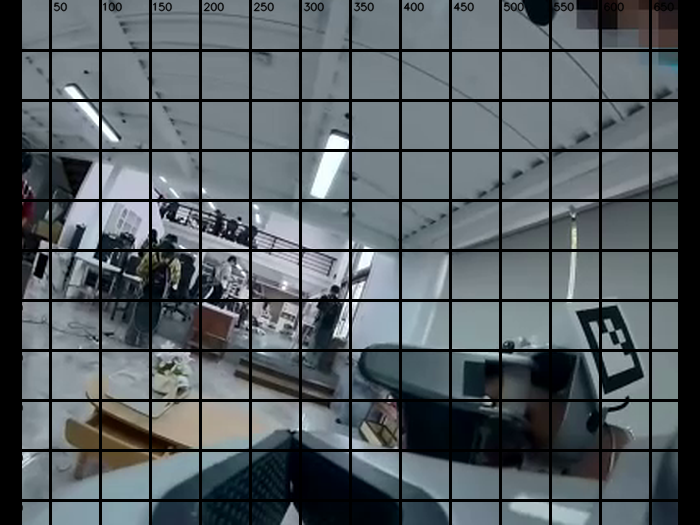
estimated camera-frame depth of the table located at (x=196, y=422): 0.77 m
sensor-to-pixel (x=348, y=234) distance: 4.31 m
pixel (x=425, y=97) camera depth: 1.86 m
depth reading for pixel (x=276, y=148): 2.94 m
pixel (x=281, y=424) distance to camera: 2.03 m
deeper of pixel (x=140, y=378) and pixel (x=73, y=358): Pixel (x=73, y=358)
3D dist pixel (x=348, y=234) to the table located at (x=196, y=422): 3.77 m
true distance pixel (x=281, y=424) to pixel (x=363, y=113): 3.06 m
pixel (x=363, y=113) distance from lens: 2.19 m
